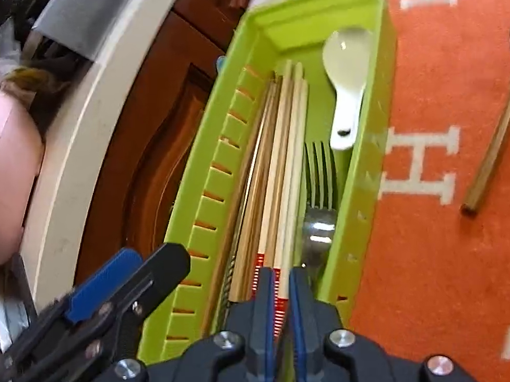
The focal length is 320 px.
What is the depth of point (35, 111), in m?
0.356
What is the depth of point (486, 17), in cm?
15.6
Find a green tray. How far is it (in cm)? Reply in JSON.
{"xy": [292, 28], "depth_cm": 22.7}
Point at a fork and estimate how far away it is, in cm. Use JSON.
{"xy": [321, 174], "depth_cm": 19.3}
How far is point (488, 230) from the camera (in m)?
0.131
